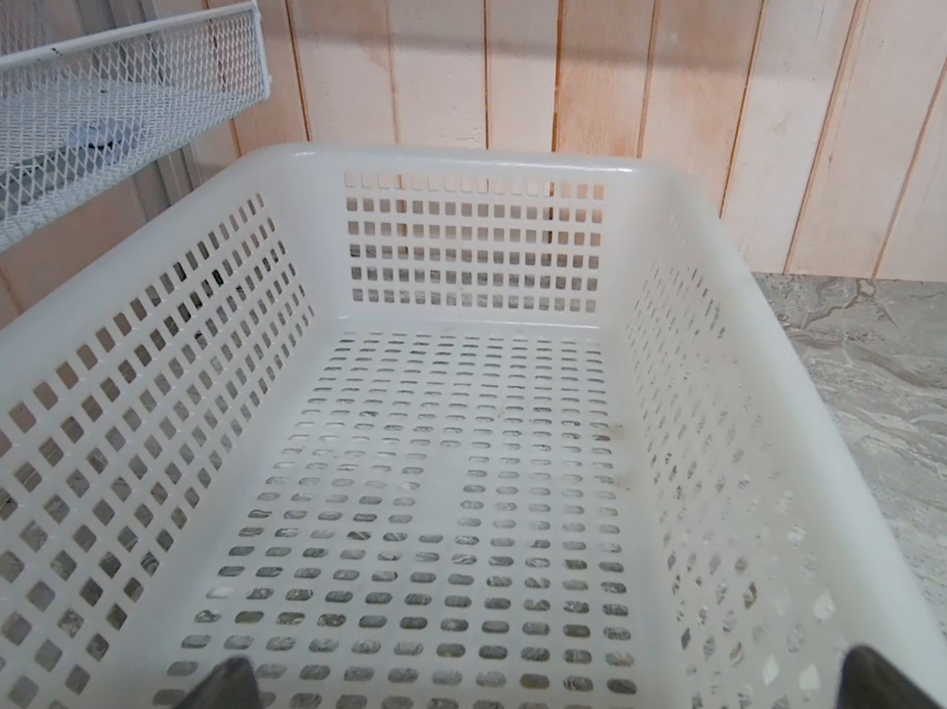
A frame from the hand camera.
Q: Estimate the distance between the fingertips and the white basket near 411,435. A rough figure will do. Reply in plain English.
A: Measured from the fingertips, the white basket near 411,435 is 22 centimeters away.
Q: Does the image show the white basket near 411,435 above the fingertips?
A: Yes.
